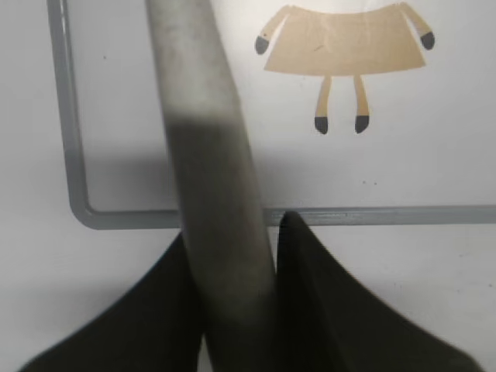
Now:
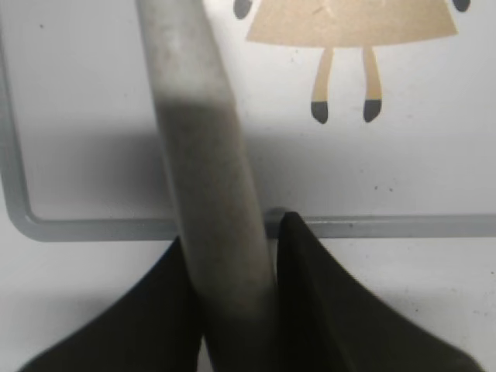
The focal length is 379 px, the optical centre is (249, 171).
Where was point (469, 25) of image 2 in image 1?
[436, 60]
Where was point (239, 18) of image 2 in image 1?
[259, 53]
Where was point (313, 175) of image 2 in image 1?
[316, 174]
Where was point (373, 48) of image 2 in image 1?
[362, 76]
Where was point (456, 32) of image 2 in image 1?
[425, 65]
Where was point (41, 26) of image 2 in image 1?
[106, 59]
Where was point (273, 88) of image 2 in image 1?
[285, 107]
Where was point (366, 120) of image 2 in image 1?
[358, 131]
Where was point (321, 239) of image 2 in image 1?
[322, 227]
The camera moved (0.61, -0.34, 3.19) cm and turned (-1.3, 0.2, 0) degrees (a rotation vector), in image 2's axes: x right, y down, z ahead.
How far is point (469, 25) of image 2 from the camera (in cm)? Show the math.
In image 1: (436, 60)
Lens distortion: small
Without the rotation = (436, 60) rotated by (1.3, -0.2, 0) degrees = (436, 51)
Disparity in x = 436 - 469 = -33 px
Pixels from centre = 436 - 249 = 187 px
Depth = (focal length × move right - pixels from centre × move ahead) / disparity = (379 × 0.61 - 187 × 3.19) / (-33) = (231.19 - 596.53) / (-33) = -365.34 / (-33) = 11.1 cm
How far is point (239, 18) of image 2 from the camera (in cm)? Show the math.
In image 1: (259, 53)
Lens distortion: small
Without the rotation = (259, 53) rotated by (1.3, -0.2, 0) degrees = (258, 44)
Disparity in y = 44 - 18 = 26 px
Pixels from centre = 44 - 171 = -127 px
Depth = (focal length × move down - pixels from centre × move ahead) / disparity = (379 × (-0.34) - (-127) × 3.19) / 26 = (-128.86 - (-405.13)) / 26 = 276.27 / 26 = 10.6 cm
